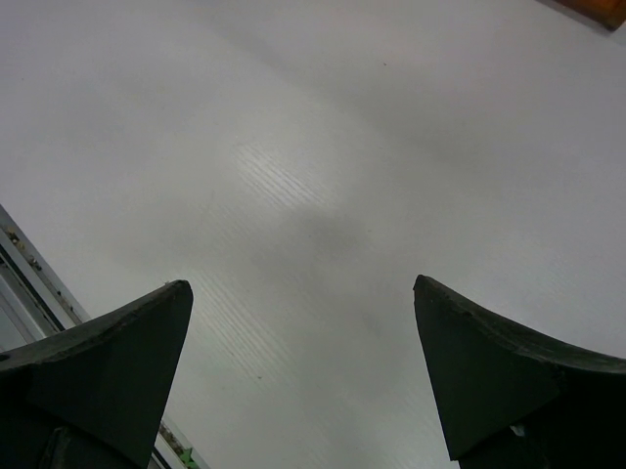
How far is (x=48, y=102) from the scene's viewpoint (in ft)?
1.372

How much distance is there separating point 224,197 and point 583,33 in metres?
0.339

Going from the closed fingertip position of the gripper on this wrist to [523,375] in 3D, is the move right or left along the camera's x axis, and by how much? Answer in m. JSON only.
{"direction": "right", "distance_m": 0.044}

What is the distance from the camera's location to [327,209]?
331mm

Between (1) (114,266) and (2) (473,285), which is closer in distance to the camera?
(2) (473,285)

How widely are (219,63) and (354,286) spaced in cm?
26.0

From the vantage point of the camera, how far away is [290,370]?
30.6 centimetres

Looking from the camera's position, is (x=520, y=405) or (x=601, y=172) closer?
(x=520, y=405)

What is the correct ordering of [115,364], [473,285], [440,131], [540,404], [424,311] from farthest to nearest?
1. [440,131]
2. [473,285]
3. [424,311]
4. [115,364]
5. [540,404]

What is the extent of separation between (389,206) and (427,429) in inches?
6.77

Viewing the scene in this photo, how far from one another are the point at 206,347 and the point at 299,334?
0.264ft

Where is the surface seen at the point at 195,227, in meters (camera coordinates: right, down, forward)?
(-0.109, -0.009, 0.351)

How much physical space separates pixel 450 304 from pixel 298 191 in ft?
0.797

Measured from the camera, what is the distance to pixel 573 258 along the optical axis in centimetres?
28.6

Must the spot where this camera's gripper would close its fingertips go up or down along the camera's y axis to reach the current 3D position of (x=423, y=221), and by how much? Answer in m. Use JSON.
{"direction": "up", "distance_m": 0.032}

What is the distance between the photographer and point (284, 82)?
0.367 meters

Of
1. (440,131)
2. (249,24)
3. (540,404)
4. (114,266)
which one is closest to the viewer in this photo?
(540,404)

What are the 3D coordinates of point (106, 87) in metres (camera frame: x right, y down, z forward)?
(-0.222, -0.160, 0.407)

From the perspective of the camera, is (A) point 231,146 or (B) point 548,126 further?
(A) point 231,146

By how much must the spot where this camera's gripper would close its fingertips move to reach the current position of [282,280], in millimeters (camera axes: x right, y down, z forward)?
(-22, 17, 175)

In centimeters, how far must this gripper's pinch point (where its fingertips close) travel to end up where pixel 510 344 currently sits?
8.2

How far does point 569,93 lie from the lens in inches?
12.38

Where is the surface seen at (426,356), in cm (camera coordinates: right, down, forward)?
(3.9, 4.1, 13.4)

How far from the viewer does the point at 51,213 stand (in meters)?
0.384

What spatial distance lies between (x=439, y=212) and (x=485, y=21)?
183mm

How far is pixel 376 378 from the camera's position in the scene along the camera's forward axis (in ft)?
0.962

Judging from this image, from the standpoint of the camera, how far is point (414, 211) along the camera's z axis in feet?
1.039
